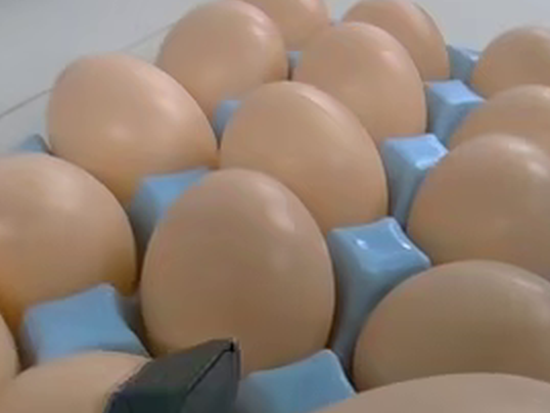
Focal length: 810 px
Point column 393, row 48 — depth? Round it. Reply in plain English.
The estimated depth of point column 393, row 48 from the camera is 24 centimetres.
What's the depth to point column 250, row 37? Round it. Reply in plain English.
From the viewpoint of this photo, point column 250, row 37 is 25 centimetres away.
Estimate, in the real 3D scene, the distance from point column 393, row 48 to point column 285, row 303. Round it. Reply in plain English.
A straight line from point column 393, row 48 to point column 285, row 303 would be 11 centimetres long.
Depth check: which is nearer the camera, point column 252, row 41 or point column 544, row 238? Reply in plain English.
Of point column 252, row 41 and point column 544, row 238, nearest the camera position is point column 544, row 238.
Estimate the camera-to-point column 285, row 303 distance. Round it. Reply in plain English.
From the lens, point column 285, row 303 is about 16 centimetres away.
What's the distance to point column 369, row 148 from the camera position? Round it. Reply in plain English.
Point column 369, row 148 has a depth from the camera of 20 centimetres.
